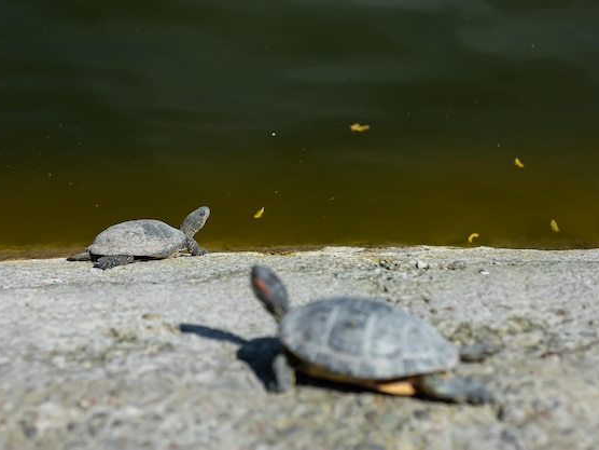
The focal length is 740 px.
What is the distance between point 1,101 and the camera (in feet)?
29.0

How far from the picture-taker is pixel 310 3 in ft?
34.1

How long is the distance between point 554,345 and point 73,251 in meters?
4.60

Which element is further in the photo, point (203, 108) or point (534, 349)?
point (203, 108)

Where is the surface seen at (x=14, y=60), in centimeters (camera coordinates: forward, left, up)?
(949, 365, 210)

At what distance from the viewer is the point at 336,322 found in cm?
291

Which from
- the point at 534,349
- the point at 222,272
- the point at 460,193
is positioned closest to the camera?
the point at 534,349

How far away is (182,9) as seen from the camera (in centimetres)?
1034

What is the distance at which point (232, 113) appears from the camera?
28.2 feet

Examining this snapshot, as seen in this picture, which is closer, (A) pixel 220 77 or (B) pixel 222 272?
(B) pixel 222 272

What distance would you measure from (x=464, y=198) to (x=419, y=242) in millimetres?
901

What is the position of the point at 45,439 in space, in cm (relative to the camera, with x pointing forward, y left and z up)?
(268, 92, -77)

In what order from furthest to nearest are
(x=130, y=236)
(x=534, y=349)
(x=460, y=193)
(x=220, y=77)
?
(x=220, y=77), (x=460, y=193), (x=130, y=236), (x=534, y=349)

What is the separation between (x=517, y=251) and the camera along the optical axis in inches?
227

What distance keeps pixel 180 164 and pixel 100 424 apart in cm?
524

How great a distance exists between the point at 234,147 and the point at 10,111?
111 inches

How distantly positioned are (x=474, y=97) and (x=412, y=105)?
0.82m

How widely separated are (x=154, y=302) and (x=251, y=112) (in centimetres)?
497

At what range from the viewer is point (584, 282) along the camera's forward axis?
4169mm

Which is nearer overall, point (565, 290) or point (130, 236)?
point (565, 290)

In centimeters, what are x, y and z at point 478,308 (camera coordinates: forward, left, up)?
(381, -92, -42)

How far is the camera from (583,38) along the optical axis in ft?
33.2

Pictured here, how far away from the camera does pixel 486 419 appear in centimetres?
280
